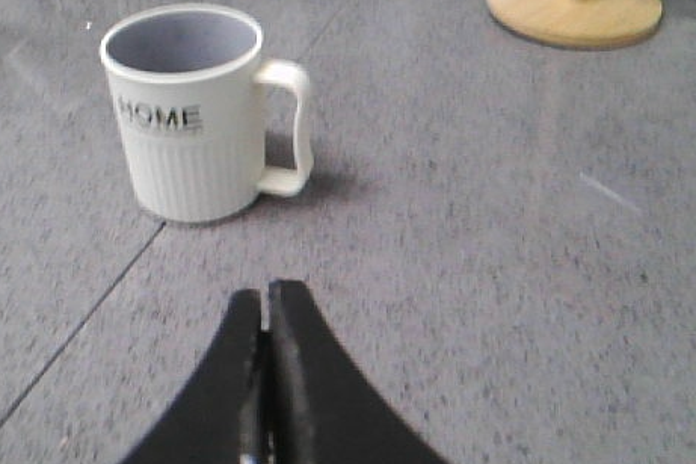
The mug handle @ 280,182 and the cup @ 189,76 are 0.092 meters apart.
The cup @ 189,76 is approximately 0.100 meters in width.
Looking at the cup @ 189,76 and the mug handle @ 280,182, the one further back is the mug handle.
